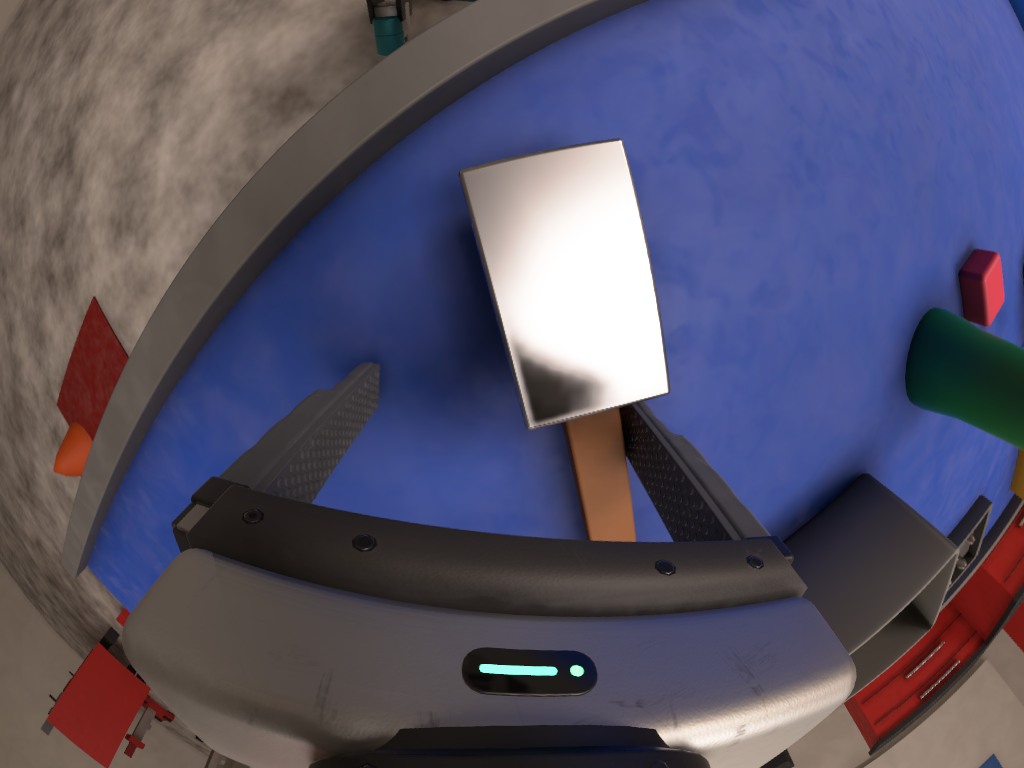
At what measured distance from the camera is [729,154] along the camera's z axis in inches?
6.78

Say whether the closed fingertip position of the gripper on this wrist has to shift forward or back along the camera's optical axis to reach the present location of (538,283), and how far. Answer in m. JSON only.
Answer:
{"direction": "back", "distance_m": 0.072}

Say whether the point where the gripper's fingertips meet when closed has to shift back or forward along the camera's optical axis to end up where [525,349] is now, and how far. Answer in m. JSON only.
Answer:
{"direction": "back", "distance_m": 0.064}

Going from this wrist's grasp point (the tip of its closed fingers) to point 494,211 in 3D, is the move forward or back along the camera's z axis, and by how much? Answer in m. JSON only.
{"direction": "back", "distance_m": 0.080}

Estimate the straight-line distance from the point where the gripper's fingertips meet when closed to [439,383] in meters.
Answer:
0.03

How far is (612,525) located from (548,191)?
16.5cm

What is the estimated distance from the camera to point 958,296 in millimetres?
197

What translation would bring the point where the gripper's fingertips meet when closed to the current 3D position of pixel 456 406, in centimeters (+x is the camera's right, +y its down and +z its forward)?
(-2.4, 0.3, 0.6)

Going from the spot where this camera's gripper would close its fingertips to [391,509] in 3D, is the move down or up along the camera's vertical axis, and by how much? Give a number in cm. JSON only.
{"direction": "down", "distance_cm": 6.9}

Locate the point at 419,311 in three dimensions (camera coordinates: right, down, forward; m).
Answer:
(-0.047, -0.037, 0.197)

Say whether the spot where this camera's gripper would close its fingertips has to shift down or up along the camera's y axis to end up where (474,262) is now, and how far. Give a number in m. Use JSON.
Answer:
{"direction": "up", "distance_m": 0.069}

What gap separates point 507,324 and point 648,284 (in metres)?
0.05

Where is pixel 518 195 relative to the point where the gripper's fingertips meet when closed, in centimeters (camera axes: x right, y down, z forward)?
(0.8, -7.3, -8.2)

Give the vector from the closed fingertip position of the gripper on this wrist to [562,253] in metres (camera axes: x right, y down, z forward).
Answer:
(0.023, -0.054, -0.075)

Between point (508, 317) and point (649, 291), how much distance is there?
5.2 cm

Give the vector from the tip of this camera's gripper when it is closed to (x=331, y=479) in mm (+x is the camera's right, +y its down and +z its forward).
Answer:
(-106, 50, 19)

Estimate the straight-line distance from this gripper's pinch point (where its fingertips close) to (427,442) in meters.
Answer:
0.05

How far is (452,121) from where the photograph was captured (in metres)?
0.17

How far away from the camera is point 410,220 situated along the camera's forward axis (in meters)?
0.18

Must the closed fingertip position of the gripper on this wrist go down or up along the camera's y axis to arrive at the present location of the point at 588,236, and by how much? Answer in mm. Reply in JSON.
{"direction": "up", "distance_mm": 60}
